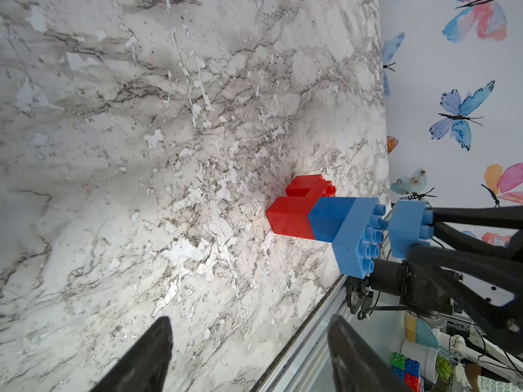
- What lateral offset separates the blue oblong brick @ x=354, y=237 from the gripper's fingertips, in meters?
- Right: 0.082 m
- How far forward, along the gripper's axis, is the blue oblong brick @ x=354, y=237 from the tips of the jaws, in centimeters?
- 7.4 cm
